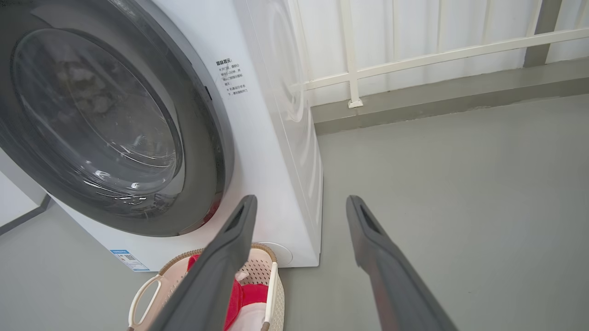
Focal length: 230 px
[request] Looking at this photo, what's the depth of the surface at [442, 55], in cm? Roughly is fine. Number only.
[reply] 99
[request] What is the direct line distance between the surface at [187, 198] and the surface at [286, 41], in cm? Roughly is fine. Number only.
[reply] 40
[request] Please tell me the depth of the surface at [187, 198] as seen from the camera. [cm] Roughly is fine. Number only.
[reply] 40
[request] In this picture, how far from the camera is the surface at [286, 41], in cm? Roughly is fine. Number only.
[reply] 51
[request] Quick one: depth of the surface at [101, 300], in cm? Roughly is fine. Number only.
[reply] 66
[request] depth from camera for the surface at [513, 141]
[cm] Roughly is fine. Number only.
[reply] 73
[request] For this image, determine the depth of the surface at [243, 302]. [cm] Roughly is fine. Number only.
[reply] 46
